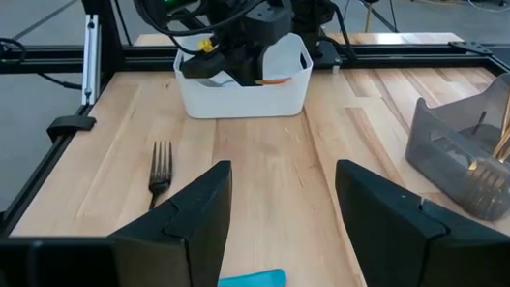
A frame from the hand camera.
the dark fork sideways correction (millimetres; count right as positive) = -127
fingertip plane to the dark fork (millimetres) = 228
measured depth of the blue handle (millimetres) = 277
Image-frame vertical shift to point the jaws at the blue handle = down
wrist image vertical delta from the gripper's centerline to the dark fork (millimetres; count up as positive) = -138
